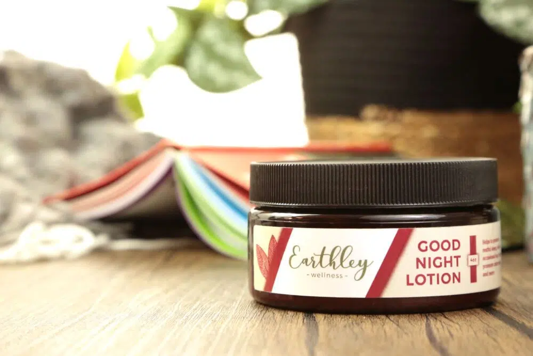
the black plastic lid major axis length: 7.4 cm
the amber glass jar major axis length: 7.5 cm
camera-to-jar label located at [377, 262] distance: 29.3 cm
